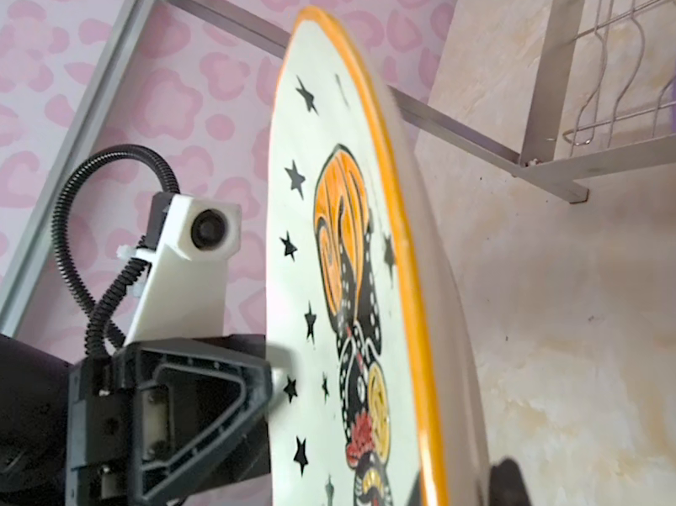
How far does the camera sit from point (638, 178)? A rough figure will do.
36 cm

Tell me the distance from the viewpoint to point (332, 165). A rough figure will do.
15 cm

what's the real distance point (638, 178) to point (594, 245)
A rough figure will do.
6 cm

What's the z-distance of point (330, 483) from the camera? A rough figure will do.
18 cm

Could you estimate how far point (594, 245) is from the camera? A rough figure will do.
39 cm

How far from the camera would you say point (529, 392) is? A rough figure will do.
42 cm

